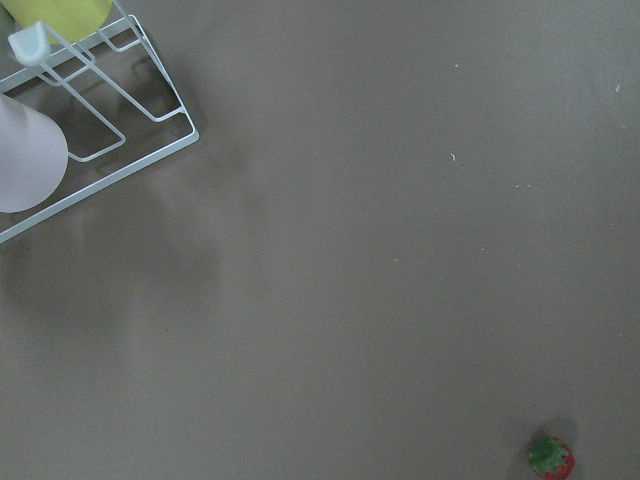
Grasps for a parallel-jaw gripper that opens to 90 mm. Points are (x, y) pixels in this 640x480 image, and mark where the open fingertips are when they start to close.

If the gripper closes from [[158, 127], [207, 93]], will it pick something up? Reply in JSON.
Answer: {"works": false, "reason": "finger_hits_object"}

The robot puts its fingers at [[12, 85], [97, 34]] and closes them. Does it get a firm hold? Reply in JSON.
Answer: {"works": true}

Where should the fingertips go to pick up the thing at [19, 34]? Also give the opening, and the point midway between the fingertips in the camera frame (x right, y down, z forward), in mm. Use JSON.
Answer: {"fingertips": [[21, 96], [94, 32]], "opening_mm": 59, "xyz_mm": [-161, -110, 285]}

